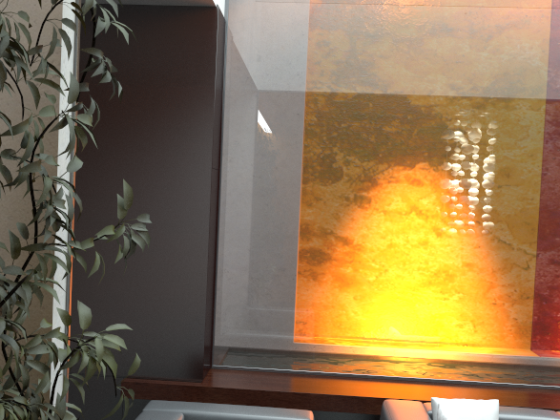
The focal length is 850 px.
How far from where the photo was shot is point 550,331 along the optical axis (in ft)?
19.0

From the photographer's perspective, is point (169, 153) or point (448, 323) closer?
point (169, 153)

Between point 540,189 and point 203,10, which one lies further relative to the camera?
point 540,189

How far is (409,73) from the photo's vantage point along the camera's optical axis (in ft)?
19.1

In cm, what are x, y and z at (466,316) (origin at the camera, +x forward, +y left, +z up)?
(581, -127, -73)

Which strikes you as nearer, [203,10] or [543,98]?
[203,10]

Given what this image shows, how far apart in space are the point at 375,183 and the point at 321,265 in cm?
67

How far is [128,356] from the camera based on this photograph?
5.42 meters

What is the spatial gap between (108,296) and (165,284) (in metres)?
0.38

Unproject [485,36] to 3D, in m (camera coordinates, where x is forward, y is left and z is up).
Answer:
(5.79, -1.37, 1.16)

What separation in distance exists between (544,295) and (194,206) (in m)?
2.44

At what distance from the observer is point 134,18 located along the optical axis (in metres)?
5.40

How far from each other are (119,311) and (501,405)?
2.47 m

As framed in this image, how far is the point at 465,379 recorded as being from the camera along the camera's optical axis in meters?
5.81

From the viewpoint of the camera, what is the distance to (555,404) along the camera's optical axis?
5345 mm

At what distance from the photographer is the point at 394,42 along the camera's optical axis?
19.1ft

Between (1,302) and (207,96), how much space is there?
3.81 metres

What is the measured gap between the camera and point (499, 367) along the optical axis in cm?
580

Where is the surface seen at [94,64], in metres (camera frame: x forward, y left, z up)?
(2.07, 0.45, 0.36)

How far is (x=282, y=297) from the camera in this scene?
5.86m

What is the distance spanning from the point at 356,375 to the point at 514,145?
6.19 ft
